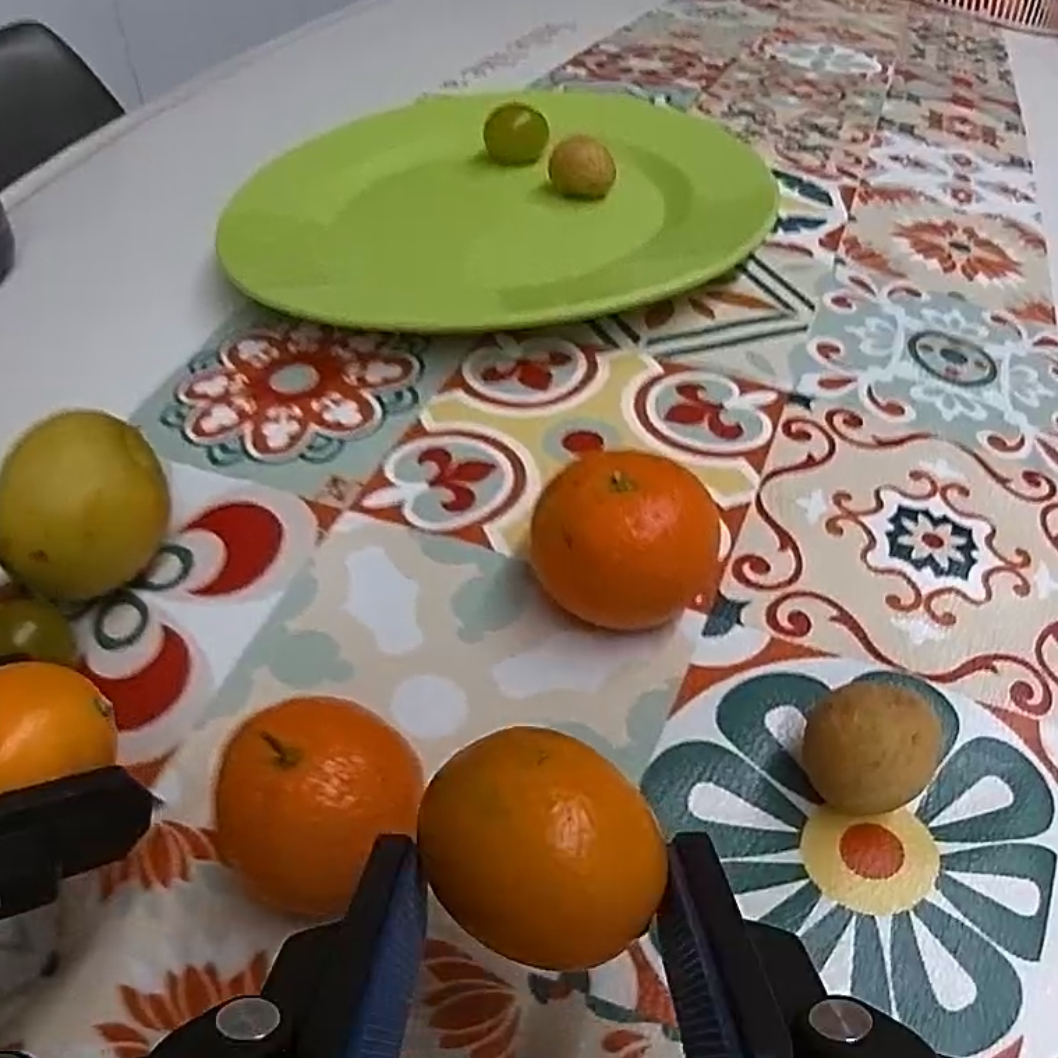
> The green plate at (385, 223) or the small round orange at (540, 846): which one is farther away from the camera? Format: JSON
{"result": "green plate"}
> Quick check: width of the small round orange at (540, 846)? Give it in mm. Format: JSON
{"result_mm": 33}
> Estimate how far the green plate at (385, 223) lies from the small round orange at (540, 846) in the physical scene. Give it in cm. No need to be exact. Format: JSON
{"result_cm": 29}
